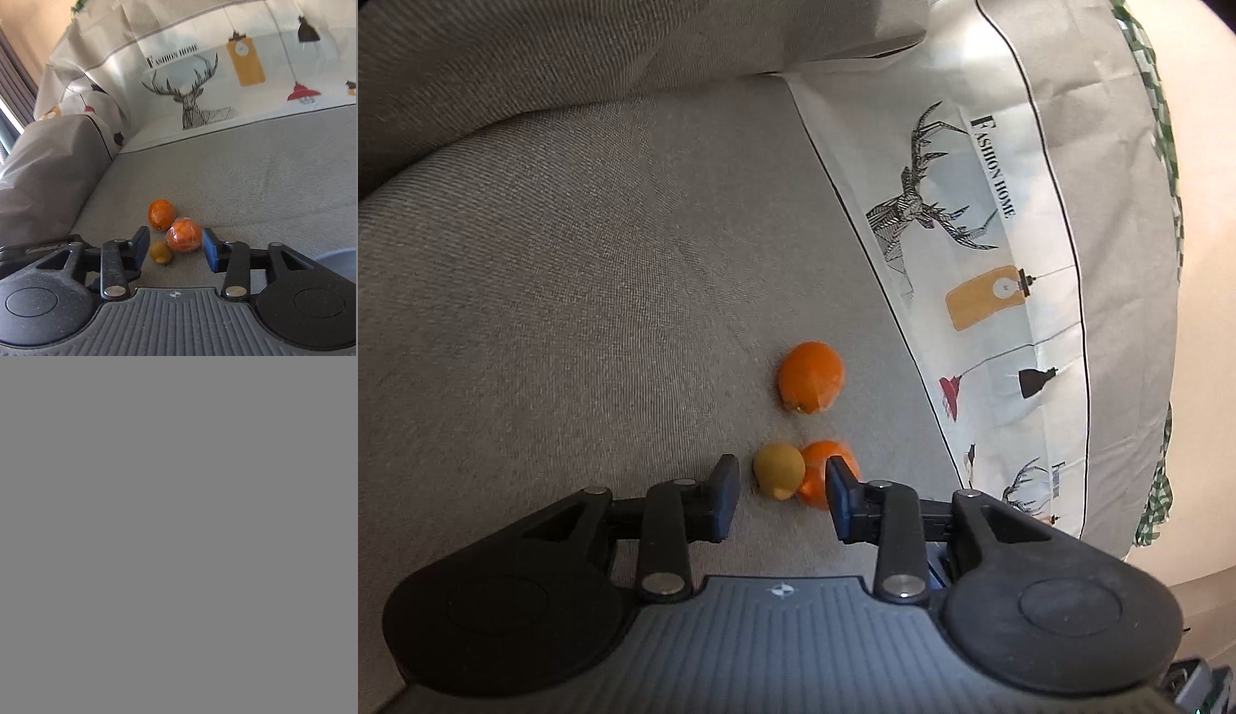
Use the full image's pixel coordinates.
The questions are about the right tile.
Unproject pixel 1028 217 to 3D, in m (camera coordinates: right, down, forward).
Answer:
(0.295, -0.181, 0.409)

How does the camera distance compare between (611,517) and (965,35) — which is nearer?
(611,517)

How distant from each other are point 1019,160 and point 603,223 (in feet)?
1.485

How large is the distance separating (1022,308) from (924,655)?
0.536 metres

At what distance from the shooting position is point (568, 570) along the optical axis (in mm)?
58

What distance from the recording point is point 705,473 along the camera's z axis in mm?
172

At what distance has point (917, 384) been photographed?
16.89 inches

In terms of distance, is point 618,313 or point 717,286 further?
point 717,286

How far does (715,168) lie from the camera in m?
0.196

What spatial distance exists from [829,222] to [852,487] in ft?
0.822

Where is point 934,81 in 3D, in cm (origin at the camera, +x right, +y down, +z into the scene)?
(15.5, -29.8, 33.1)

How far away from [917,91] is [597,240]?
384mm

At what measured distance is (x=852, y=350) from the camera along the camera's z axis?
312 millimetres

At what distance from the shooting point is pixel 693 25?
94 millimetres

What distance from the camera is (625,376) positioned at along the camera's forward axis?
0.144 m

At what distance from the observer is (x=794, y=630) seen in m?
0.051

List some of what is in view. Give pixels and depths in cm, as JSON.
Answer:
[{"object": "yellow fruit", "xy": [778, 469], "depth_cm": 18.7}]
